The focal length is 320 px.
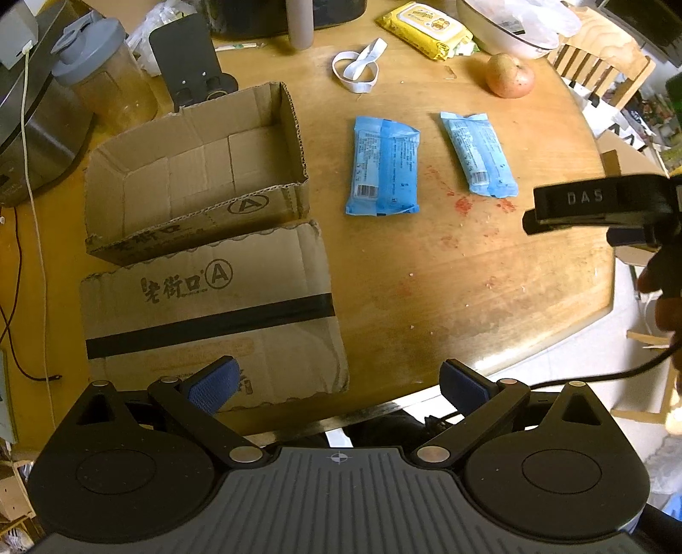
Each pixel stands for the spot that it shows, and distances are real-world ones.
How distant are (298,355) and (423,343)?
15.2 centimetres

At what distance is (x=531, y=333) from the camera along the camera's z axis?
0.335 m

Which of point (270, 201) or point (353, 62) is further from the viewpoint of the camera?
point (353, 62)

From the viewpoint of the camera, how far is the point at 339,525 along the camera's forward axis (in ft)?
0.137

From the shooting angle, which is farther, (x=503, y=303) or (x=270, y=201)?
(x=503, y=303)

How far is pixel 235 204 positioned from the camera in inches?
10.00

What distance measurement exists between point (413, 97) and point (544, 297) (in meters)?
0.316

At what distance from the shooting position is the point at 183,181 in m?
0.326

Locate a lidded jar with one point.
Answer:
[102, 72]

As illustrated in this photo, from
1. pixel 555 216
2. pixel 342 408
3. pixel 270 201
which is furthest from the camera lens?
pixel 342 408

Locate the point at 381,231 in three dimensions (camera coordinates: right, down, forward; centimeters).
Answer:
(4.6, -6.1, 33.7)

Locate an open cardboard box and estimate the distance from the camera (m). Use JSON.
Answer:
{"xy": [192, 170], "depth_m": 0.329}

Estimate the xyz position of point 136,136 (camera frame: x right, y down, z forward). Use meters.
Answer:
(-0.225, -0.169, 0.271)

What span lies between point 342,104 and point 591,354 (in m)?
1.497

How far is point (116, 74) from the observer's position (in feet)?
0.720

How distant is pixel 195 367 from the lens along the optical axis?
22.2 centimetres

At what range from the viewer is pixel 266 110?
0.313m

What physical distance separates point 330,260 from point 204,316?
0.481 ft

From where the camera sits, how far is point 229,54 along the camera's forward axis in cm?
36.3
